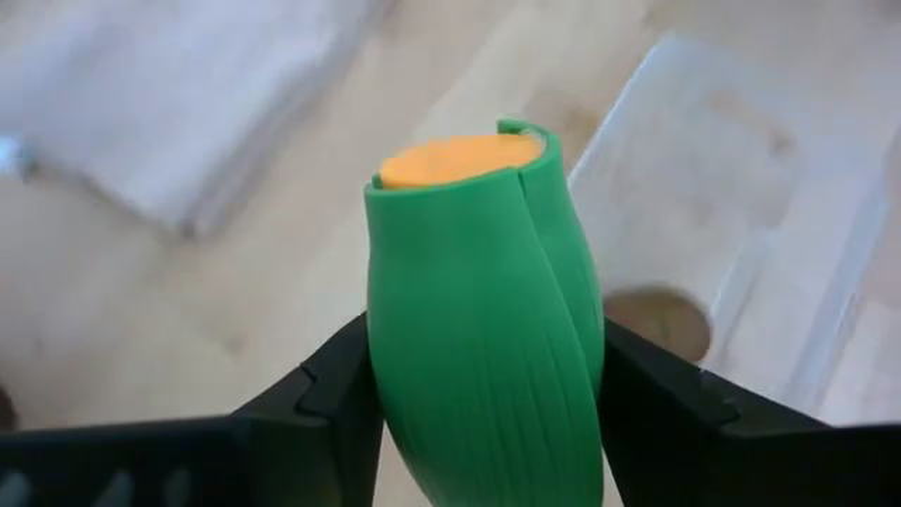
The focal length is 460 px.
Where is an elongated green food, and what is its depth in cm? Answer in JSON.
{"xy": [479, 338], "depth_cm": 6.4}
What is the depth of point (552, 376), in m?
0.065
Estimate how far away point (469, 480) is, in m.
0.071
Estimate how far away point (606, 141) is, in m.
0.305
